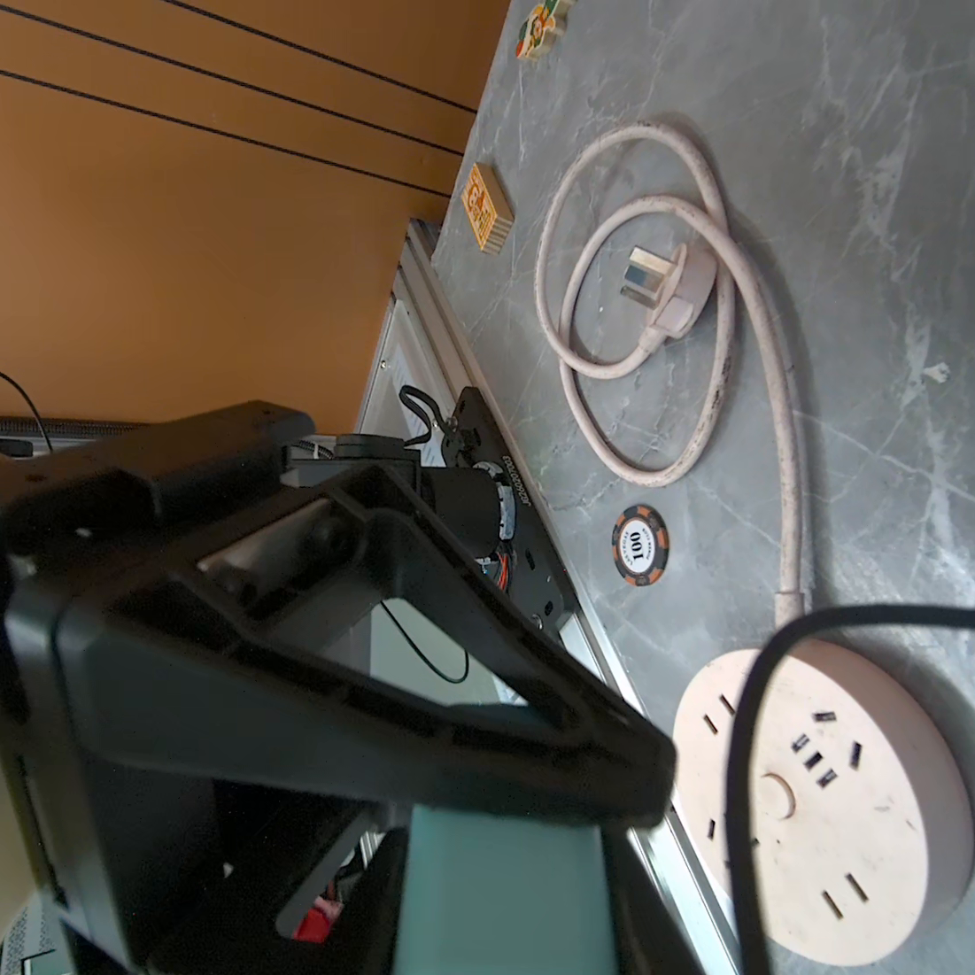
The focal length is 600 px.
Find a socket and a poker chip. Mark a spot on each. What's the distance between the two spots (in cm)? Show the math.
Socket: at (860, 816), depth ≈ 19.2 cm
Poker chip: at (641, 533), depth ≈ 31.4 cm
Gap across the image ≈ 9.3 cm
Depth gap = 31.4 - 19.2 = 12.2 cm
Total distance = √(gap across the image² + depth gap²) = √(9.3² + 12.2²) = 15.3 cm
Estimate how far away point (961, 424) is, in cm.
19.1
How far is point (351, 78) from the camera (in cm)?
48.6
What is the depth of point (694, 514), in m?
0.29
